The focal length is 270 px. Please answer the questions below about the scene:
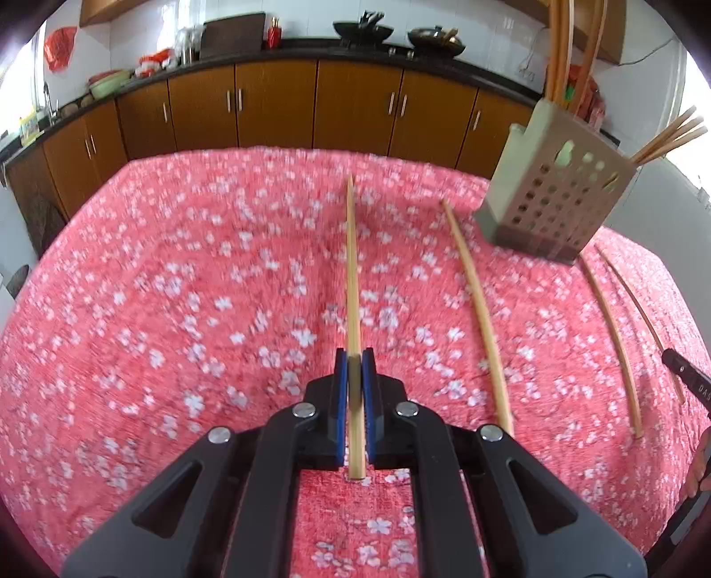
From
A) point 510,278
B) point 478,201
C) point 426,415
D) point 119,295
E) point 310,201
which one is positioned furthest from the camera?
point 478,201

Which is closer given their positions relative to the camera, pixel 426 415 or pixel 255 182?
pixel 426 415

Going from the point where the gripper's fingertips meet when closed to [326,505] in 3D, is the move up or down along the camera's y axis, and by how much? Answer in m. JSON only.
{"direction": "down", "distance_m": 0.063}

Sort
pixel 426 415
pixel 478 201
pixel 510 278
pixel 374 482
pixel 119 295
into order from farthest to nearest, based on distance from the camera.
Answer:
pixel 478 201 → pixel 510 278 → pixel 119 295 → pixel 374 482 → pixel 426 415

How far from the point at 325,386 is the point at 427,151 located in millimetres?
1443

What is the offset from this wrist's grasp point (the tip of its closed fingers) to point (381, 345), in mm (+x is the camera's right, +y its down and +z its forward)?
(16, -3, 24)

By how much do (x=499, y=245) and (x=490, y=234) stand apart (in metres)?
0.015

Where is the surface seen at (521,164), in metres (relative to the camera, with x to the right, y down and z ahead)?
(0.139, -0.105, 0.178)

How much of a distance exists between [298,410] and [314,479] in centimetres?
6.2

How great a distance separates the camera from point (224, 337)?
14.4 centimetres

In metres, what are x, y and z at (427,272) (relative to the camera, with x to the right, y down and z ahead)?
(0.054, -0.013, 0.199)

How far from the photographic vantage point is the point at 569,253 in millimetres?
230

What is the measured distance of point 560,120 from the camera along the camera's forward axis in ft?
0.425

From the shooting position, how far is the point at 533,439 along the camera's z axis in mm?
120

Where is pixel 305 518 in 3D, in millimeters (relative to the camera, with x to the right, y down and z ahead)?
(-22, 102, 90)

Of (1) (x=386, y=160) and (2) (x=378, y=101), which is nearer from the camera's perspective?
(1) (x=386, y=160)

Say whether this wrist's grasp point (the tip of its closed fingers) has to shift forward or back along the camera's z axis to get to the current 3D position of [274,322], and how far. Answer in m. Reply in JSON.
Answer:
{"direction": "forward", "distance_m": 0.025}

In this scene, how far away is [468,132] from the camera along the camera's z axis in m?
1.156

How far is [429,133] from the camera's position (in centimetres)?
117.5

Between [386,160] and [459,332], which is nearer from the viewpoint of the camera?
[459,332]

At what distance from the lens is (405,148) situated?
1.246 meters

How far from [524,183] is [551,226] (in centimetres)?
6.2

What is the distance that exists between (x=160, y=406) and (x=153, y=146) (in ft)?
5.422

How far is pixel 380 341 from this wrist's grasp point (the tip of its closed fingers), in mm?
30

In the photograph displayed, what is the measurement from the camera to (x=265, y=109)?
104.2 centimetres

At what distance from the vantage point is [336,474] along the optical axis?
10.6 cm

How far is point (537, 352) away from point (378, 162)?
274mm
